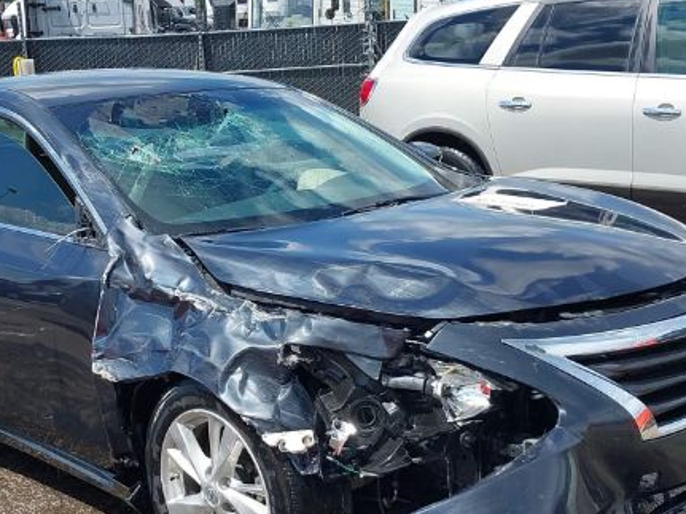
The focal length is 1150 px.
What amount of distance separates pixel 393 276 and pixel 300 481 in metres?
0.64

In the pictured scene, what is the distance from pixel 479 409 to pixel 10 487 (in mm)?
2535

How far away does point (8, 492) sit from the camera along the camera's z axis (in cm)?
469

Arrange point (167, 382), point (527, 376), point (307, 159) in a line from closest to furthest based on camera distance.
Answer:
1. point (527, 376)
2. point (167, 382)
3. point (307, 159)

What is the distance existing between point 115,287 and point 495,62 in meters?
4.90

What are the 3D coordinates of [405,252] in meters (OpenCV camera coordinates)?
(0.18, -0.01, 3.47)

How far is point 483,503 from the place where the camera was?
9.42 ft

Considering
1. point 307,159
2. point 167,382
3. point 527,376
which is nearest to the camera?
point 527,376

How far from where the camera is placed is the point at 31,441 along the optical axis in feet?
13.9

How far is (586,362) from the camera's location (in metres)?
3.04

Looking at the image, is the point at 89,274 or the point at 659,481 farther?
the point at 89,274

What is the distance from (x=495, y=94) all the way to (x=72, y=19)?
1543 centimetres

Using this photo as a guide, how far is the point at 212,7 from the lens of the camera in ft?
105

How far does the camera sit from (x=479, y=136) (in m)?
7.96

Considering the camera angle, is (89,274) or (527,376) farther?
(89,274)

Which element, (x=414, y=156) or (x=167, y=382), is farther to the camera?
(x=414, y=156)

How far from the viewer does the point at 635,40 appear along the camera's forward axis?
7.59m

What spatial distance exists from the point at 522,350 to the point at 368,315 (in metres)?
0.44

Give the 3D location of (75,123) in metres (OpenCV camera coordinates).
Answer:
(-0.98, -0.49, 4.21)

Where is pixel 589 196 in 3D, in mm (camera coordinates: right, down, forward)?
(916, -222, 4389)

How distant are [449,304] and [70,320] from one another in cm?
139

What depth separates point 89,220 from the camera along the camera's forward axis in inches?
153

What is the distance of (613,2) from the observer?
7.76 meters
